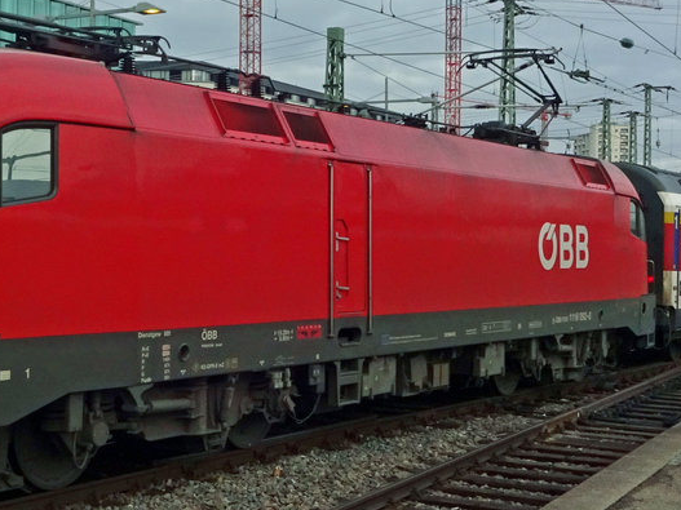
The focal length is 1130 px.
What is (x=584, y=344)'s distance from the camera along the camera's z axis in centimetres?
1761

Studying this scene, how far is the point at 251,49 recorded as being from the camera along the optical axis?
139 ft

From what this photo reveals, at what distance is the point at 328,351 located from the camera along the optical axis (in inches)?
442

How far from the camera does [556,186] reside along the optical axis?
16222 mm

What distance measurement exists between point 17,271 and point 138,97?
1967 millimetres

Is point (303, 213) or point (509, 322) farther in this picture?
point (509, 322)

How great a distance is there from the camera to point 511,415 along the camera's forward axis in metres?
15.2

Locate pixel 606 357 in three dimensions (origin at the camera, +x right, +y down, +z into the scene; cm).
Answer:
(439, 169, 1937)

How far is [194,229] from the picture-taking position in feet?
30.7

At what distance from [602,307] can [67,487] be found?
416 inches

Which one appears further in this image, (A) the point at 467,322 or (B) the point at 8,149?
(A) the point at 467,322

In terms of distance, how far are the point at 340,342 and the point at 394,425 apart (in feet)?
6.71

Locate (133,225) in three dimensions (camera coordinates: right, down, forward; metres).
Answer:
(-1.60, -0.23, 8.69)

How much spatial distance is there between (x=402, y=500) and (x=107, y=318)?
298 cm

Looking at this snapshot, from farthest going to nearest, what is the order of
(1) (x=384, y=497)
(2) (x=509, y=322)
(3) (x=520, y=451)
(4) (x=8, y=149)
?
(2) (x=509, y=322)
(3) (x=520, y=451)
(1) (x=384, y=497)
(4) (x=8, y=149)

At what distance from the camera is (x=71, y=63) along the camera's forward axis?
858 centimetres

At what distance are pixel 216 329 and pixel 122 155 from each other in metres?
1.85

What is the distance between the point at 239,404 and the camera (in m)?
10.5

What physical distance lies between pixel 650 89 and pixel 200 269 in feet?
123

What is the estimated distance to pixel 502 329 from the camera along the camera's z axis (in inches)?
573

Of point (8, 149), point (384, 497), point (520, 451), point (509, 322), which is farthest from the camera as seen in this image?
point (509, 322)

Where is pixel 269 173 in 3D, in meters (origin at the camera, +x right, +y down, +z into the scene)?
(-0.65, -0.74, 10.29)

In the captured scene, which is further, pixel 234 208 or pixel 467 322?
pixel 467 322
